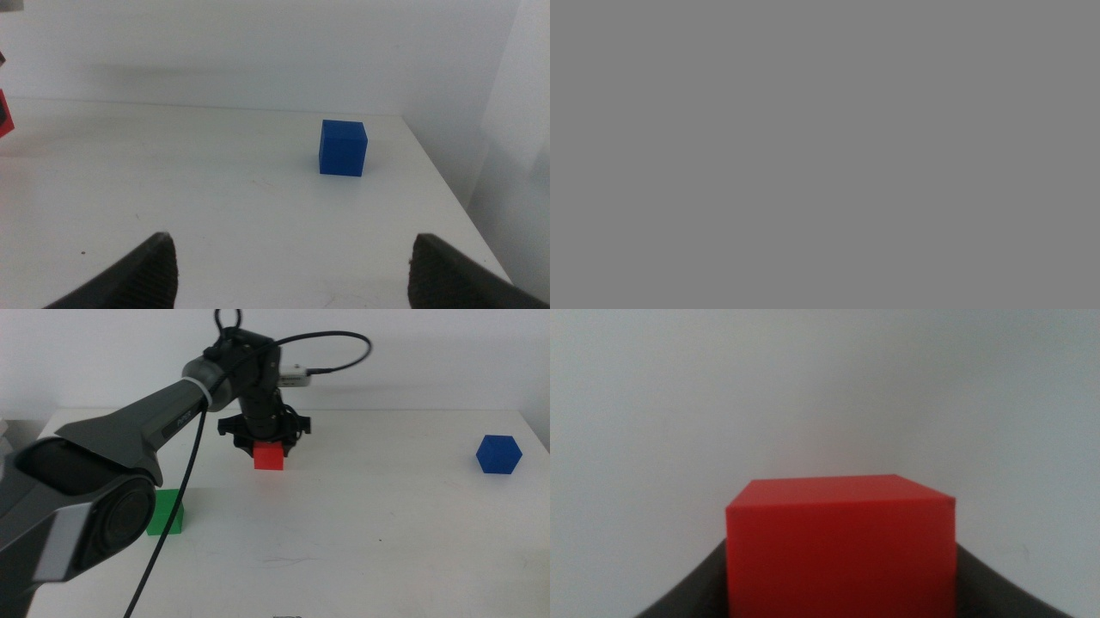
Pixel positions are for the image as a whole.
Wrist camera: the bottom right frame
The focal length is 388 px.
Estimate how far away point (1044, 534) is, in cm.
18.3
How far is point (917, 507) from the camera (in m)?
0.10
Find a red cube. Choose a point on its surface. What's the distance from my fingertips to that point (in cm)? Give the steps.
Where the fingertips would meet: at (841, 558), depth ≈ 11.9 cm
Red cube: at (842, 545), depth ≈ 9.4 cm
Forward = object depth - fingertip depth = 9.4 - 11.9 = -2.5 cm
Right of the fingertips ≈ -0.1 cm
Down from the fingertips ≈ -0.9 cm
Distance = √(forward² + right² + down²) = √((-2.5)² + (-0.1)² + (-0.9)²) = 2.7 cm
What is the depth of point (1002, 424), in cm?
17.9
